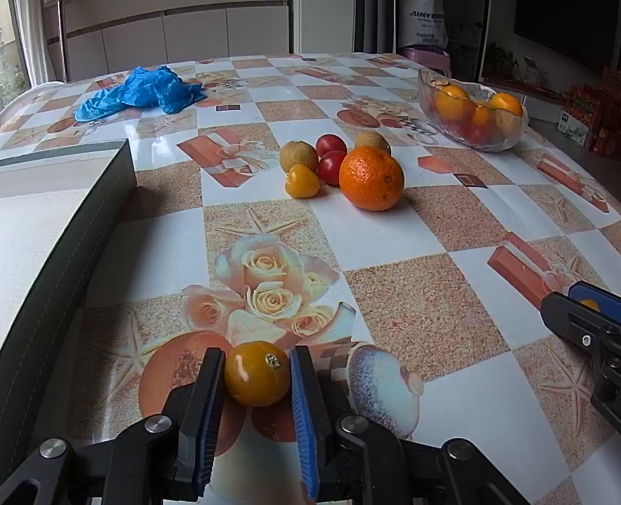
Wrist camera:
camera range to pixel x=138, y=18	1.151 metres
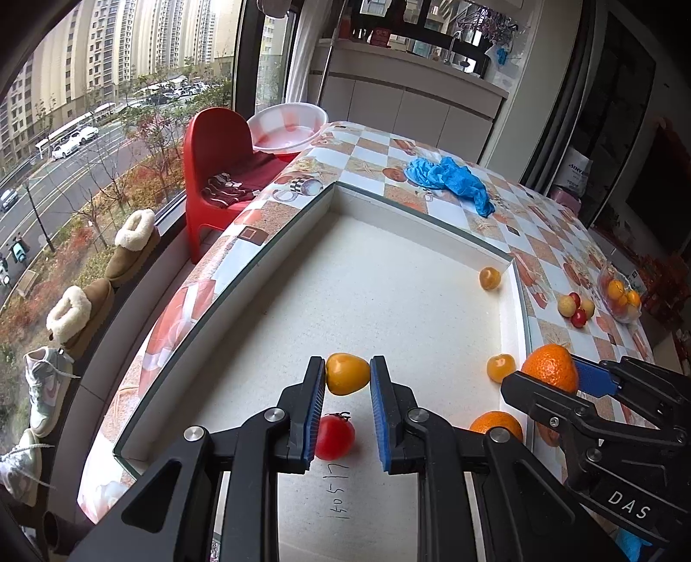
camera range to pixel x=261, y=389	0.145 metres
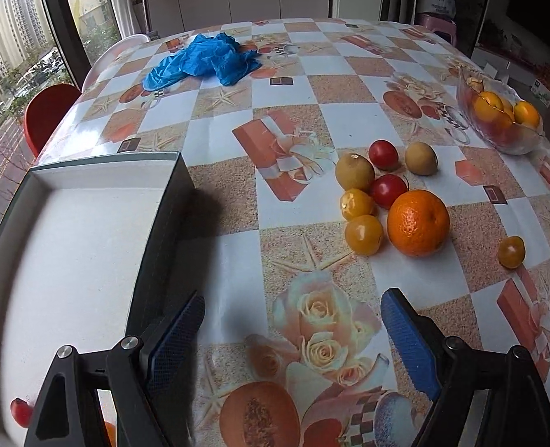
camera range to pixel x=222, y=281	0.143 metres
